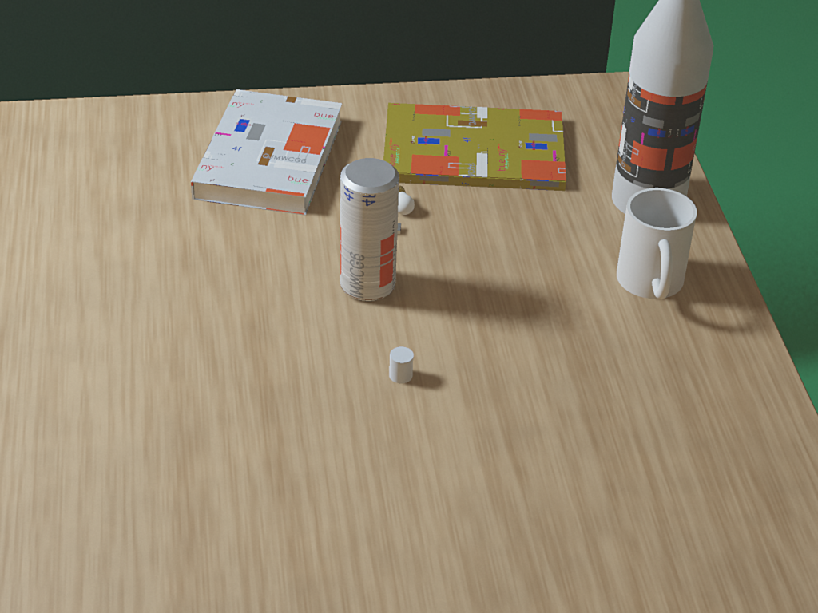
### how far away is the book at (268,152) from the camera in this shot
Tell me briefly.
The book at (268,152) sits about 165 cm away.

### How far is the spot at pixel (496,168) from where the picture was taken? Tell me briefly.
I'd estimate 166 cm.

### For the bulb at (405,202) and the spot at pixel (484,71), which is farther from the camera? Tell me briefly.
The spot at pixel (484,71).

